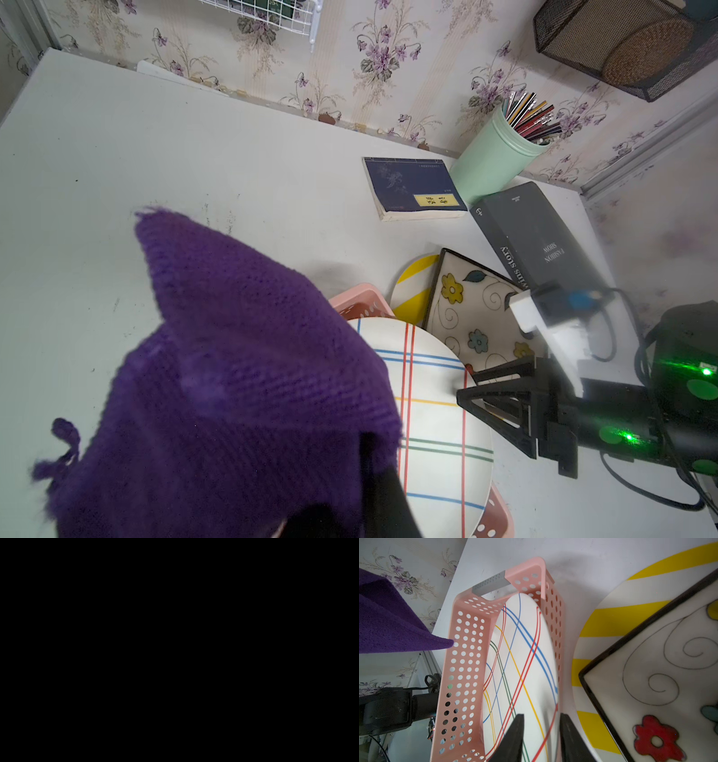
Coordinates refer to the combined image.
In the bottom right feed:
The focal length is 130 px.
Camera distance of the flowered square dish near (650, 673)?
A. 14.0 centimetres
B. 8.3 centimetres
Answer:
A
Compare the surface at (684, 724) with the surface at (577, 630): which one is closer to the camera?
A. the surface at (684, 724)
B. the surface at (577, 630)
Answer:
A
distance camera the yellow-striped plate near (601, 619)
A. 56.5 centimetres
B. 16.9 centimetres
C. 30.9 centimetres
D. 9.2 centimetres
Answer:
B
